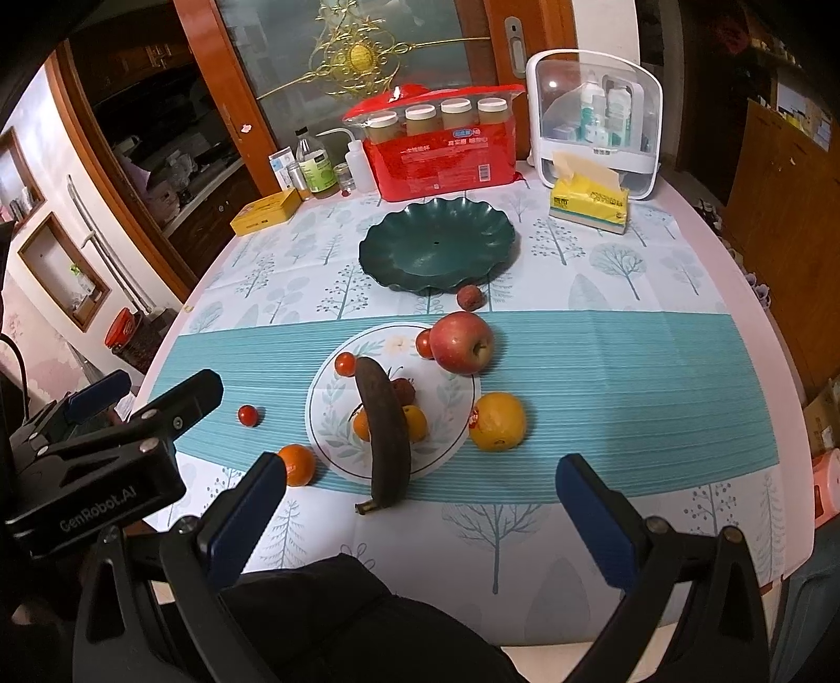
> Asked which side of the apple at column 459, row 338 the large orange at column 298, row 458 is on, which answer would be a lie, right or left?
right
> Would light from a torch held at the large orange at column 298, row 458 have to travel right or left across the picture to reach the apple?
right
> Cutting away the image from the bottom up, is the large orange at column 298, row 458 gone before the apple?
yes
